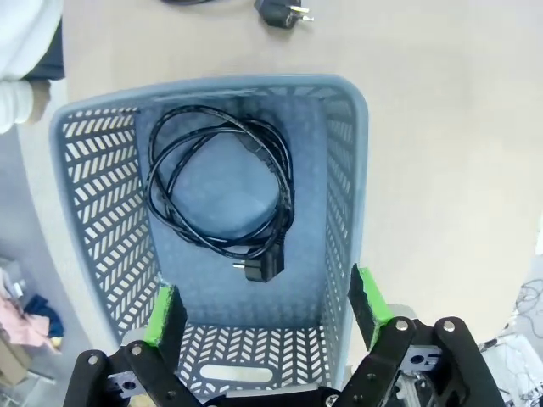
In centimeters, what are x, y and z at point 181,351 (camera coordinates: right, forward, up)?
(-11.5, 34.6, -18.0)

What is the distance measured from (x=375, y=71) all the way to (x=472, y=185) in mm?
169

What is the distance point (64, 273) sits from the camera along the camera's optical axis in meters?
1.56

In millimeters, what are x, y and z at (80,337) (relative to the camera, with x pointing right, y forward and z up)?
(-1388, 1767, -928)

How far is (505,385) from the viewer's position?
1188 mm

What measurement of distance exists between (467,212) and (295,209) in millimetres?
204

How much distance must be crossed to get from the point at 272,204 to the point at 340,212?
10.3cm

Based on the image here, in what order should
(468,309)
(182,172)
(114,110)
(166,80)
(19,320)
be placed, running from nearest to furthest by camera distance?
(114,110) → (166,80) → (182,172) → (468,309) → (19,320)

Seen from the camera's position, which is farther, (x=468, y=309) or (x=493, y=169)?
(x=468, y=309)

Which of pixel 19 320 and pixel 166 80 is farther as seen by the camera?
pixel 19 320

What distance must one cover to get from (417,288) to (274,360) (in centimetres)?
19.8

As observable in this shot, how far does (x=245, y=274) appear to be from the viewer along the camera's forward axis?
32.9cm

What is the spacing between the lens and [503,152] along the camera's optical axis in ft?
0.92

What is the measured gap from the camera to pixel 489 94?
0.26 meters

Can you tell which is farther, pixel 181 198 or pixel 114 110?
pixel 181 198

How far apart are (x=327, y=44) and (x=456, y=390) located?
28.6cm

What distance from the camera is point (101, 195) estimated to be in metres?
0.25

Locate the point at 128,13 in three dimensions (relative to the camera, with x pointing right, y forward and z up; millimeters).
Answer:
(-155, 258, 208)

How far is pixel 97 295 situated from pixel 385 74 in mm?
341

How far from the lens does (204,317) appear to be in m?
0.39

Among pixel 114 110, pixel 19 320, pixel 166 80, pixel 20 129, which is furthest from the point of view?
pixel 19 320

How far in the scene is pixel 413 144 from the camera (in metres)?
0.29

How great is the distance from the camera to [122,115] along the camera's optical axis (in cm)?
27.1
